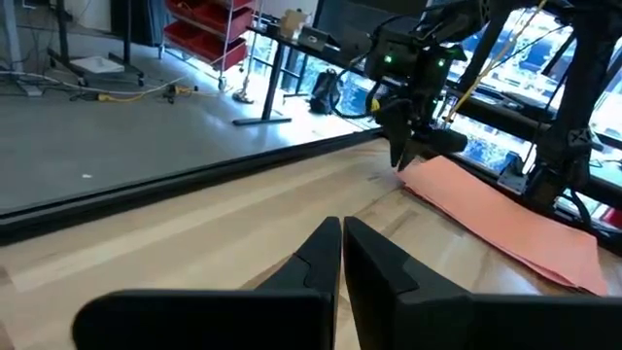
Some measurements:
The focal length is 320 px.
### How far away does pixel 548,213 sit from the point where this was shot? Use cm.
62.4

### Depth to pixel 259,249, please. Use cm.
32.3

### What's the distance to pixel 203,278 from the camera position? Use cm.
27.4

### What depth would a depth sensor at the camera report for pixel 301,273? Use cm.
6.5

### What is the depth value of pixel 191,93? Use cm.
308.4

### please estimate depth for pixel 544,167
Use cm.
62.1

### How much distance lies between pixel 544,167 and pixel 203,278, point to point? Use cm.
66.5

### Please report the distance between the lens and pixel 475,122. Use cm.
107.3

